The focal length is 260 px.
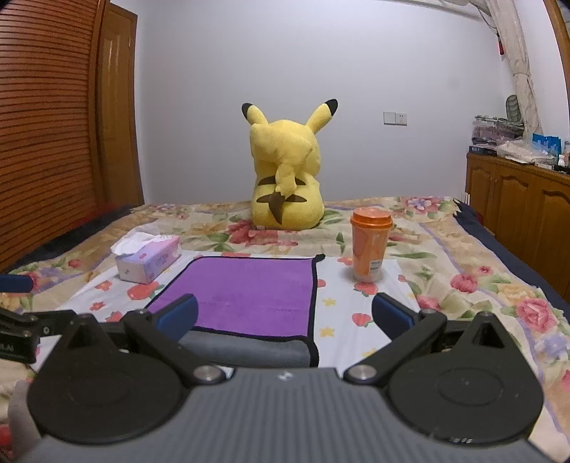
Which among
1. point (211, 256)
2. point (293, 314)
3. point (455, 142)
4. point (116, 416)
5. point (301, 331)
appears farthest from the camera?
point (455, 142)

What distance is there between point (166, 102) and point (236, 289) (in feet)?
6.071

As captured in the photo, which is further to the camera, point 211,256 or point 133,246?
point 211,256

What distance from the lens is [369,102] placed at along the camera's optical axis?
156.3 cm

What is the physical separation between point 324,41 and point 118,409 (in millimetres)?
1974

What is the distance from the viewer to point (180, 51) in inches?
60.89

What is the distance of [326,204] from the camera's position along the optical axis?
3.452 feet

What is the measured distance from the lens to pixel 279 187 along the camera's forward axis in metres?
0.771

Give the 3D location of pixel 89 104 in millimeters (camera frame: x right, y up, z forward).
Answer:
(-817, 533, 769)

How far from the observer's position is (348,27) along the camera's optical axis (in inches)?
54.42

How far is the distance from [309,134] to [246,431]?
87.3 centimetres

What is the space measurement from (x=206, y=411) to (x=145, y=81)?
2333mm

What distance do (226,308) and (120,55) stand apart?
7.024 ft

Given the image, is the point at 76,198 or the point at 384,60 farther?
the point at 384,60

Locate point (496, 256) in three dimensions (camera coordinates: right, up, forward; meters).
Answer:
(0.604, -0.066, 0.579)

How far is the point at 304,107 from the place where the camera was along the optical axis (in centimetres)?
163.4

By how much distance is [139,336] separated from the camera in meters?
0.070

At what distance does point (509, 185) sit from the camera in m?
1.078

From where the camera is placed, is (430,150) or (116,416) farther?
(430,150)

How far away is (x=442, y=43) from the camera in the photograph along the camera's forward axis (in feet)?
4.229

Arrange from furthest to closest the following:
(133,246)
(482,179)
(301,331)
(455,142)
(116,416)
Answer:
(455,142), (482,179), (133,246), (301,331), (116,416)

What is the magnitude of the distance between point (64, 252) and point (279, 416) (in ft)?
2.897

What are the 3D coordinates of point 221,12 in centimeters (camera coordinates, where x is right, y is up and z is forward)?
(-49.1, 165.3, 141.3)
